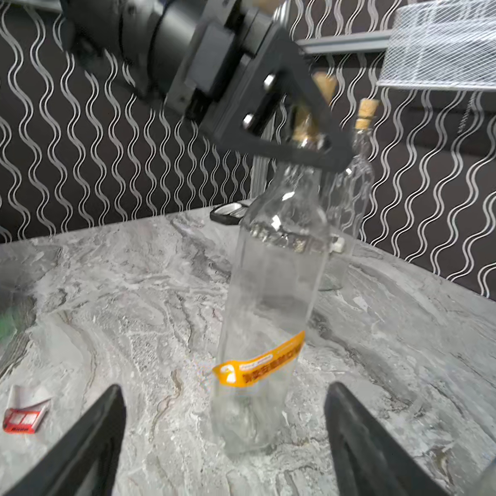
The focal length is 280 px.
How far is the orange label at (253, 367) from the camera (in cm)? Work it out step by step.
Actual size ≈ 6.8 cm
Edges: (219, 381), (301, 348)
Apparent size = √((301 - 219)² + (381 - 348)²) = 88 px
Depth = focal length × actual size / apparent size = 280 × 6.8 / 88 = 21.6 cm
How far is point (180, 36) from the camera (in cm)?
15.8
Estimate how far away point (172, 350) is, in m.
0.340
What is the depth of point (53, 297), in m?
0.404
